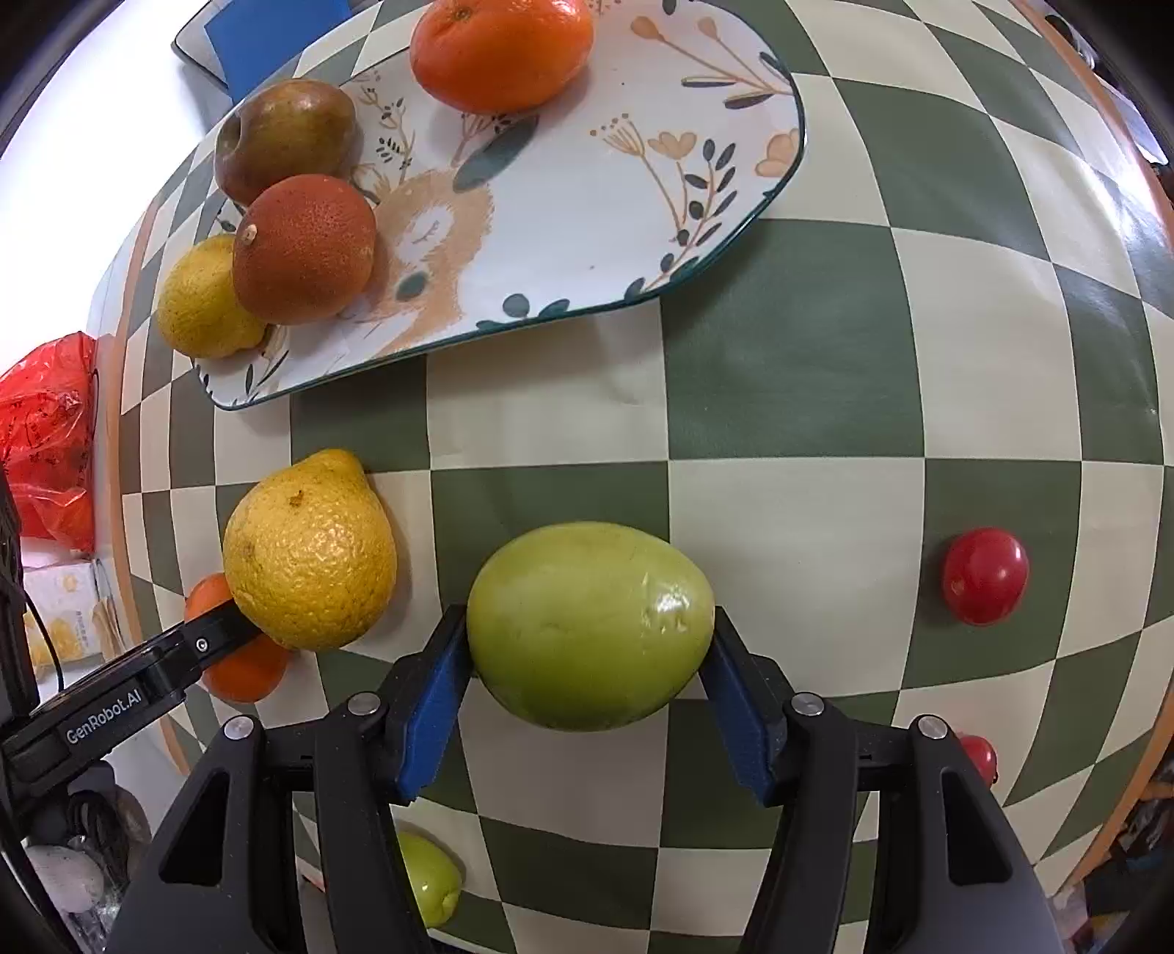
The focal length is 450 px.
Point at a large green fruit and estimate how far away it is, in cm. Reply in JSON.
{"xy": [588, 621], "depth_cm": 8.5}
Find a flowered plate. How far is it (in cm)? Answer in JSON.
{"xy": [593, 200], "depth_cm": 11.4}
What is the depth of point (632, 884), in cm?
13.9
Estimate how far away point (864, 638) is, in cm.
11.2
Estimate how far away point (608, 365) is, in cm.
12.6
